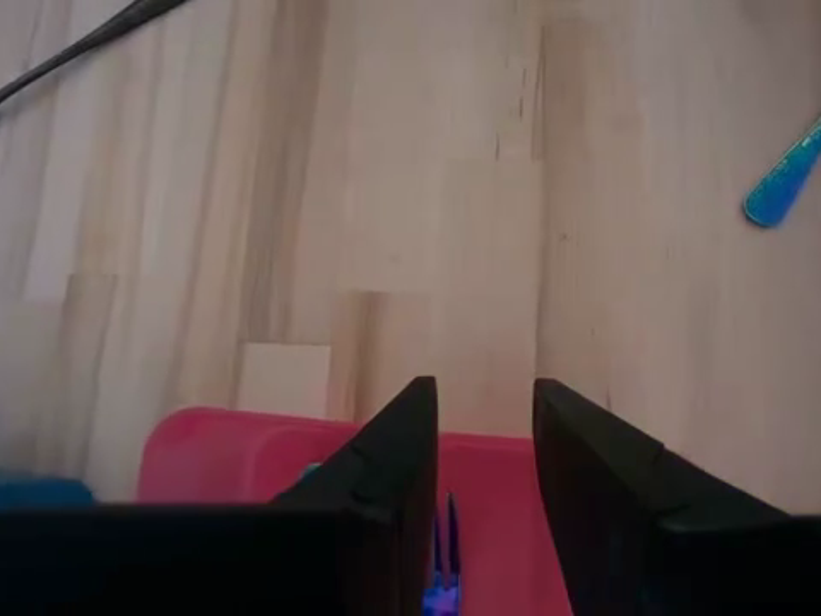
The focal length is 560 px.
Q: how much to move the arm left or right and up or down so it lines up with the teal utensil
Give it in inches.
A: Right: 5.2 in, up: 0.7 in.
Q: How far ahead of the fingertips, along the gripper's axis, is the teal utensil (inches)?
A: 5.9 in.
